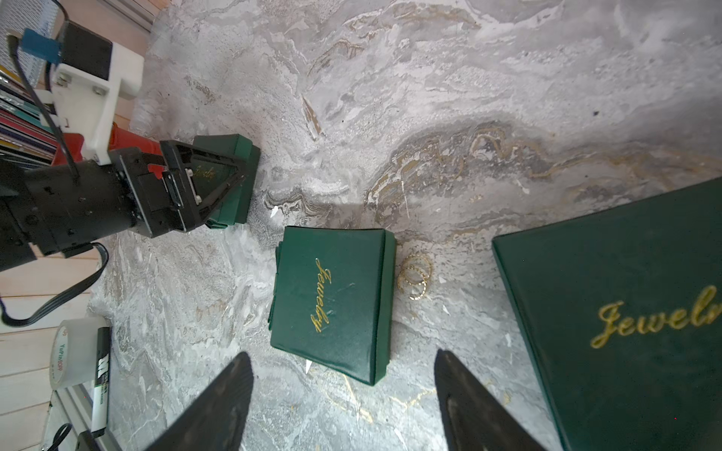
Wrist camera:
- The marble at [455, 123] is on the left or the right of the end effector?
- right
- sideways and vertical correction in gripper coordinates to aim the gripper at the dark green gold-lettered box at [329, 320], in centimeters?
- left 1.2 cm / down 4.0 cm
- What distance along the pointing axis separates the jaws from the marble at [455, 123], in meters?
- 0.127 m
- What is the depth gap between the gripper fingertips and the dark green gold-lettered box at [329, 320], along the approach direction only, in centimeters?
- 5.9 cm
